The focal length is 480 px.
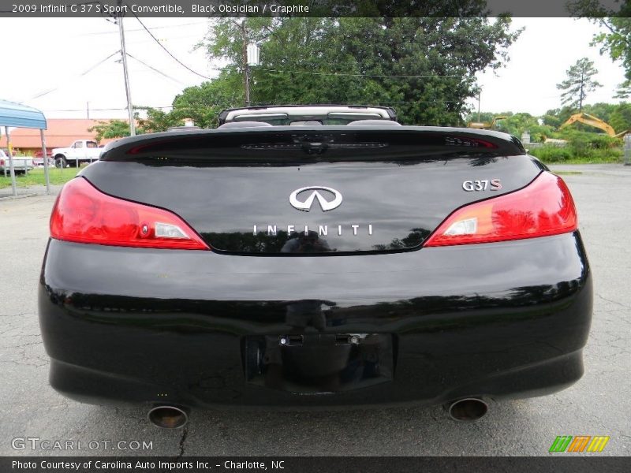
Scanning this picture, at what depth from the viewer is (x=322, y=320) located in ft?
4.60

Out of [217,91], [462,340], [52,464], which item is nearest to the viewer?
[462,340]

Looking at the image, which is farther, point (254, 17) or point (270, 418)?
point (254, 17)

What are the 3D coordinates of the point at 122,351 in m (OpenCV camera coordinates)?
(-0.58, 0.35, 1.46)

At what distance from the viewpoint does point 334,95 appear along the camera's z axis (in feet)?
88.0

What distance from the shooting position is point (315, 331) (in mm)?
1407

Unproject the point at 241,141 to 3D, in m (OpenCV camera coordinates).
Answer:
(-0.24, -0.31, 1.58)

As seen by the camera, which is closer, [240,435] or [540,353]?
[540,353]

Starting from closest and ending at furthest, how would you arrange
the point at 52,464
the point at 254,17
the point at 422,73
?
the point at 52,464
the point at 422,73
the point at 254,17

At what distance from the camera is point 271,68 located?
95.8ft

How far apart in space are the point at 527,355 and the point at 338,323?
611mm

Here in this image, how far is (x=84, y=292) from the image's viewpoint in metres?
1.47

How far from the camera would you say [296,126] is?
1660mm

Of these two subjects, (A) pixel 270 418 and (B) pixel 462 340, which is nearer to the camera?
(B) pixel 462 340

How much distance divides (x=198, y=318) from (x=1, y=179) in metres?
22.0

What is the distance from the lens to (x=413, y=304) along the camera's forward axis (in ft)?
4.66

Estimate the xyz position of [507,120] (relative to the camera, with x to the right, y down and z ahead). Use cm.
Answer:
(3121, -1891, 7825)

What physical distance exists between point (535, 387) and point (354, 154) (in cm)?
96

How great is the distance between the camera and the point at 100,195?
159cm

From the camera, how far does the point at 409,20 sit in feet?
89.2

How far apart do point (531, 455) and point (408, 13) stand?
30.8 m

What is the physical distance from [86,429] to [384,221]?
156cm

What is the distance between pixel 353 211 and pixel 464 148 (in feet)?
1.45
